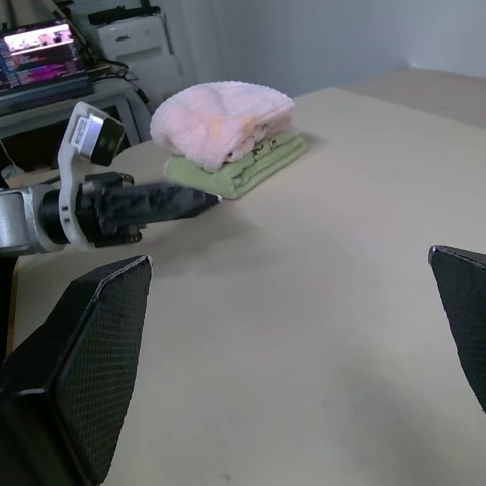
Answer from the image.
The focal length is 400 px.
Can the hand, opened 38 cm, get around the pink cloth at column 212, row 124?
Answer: yes
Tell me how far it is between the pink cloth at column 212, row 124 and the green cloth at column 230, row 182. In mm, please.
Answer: roughly 73 mm
